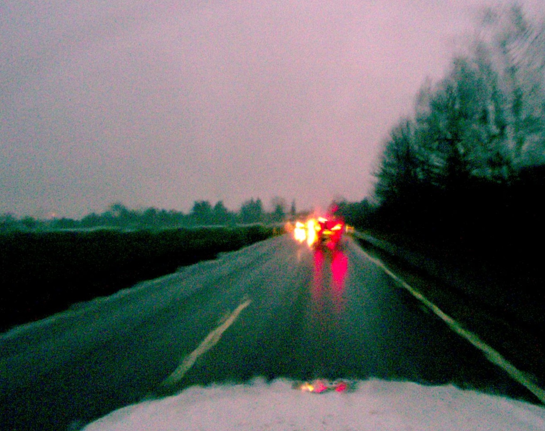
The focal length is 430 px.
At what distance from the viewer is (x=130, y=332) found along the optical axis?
6398 millimetres

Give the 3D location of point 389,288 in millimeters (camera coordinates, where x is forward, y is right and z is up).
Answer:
(9012, 2550, -1561)

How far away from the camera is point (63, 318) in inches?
320

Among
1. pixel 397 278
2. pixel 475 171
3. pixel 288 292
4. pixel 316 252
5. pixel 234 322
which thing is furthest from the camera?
pixel 316 252

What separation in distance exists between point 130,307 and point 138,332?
208cm

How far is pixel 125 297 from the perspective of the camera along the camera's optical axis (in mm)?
10055

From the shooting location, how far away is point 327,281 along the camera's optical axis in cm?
2317

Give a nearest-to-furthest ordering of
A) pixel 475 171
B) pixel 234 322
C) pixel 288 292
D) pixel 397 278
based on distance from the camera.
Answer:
pixel 234 322, pixel 288 292, pixel 397 278, pixel 475 171

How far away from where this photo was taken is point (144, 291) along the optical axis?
1077 cm

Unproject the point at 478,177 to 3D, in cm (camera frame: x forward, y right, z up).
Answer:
(2060, 1047, 185)

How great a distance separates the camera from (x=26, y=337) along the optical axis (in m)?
6.67

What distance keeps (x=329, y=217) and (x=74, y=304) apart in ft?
51.6

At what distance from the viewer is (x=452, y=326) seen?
236 inches

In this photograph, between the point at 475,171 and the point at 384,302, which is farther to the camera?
the point at 475,171

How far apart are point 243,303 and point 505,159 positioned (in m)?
16.9

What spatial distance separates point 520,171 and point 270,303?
58.9 feet

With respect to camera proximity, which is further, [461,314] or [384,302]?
[384,302]

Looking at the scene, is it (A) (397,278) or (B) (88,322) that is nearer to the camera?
(B) (88,322)

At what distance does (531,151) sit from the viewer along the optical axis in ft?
74.2

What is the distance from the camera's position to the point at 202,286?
10.6m

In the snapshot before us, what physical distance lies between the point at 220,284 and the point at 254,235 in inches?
2024

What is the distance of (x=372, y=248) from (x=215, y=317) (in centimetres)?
1816

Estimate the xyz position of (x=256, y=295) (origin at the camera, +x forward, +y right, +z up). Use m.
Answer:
(8.66, -0.28, -1.60)
